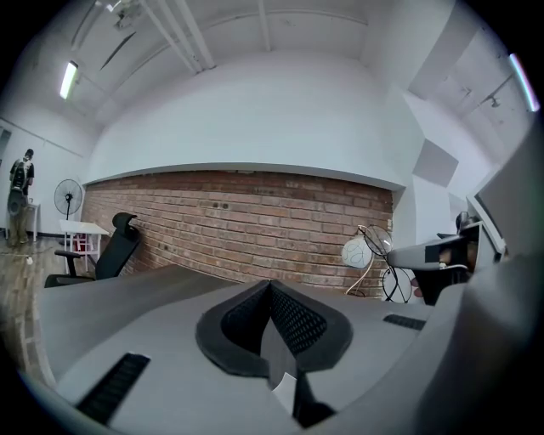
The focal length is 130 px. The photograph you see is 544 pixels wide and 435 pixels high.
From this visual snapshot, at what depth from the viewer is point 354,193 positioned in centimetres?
68.1

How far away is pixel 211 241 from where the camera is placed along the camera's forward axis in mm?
759

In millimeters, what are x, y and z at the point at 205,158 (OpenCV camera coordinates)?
(-389, -365, 678)

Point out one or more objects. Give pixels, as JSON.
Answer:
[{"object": "thin sheet", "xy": [284, 381]}, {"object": "glasses", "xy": [380, 242]}]

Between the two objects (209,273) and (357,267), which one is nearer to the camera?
(357,267)

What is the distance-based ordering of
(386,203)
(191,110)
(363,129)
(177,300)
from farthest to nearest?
1. (191,110)
2. (386,203)
3. (363,129)
4. (177,300)

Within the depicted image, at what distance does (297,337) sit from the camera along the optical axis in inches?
2.64

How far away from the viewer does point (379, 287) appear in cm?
60.1

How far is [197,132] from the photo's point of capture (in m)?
0.716

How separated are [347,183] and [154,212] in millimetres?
1453

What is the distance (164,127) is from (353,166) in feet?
4.845

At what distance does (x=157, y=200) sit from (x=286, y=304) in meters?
1.255

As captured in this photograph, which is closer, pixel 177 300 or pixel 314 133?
pixel 177 300

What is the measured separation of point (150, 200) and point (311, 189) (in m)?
1.296

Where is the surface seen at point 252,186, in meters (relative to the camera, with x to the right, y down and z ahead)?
(-0.111, -0.199, 0.759)

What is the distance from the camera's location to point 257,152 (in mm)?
635

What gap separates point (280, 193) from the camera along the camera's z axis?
733 mm

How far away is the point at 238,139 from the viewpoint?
66.0 cm
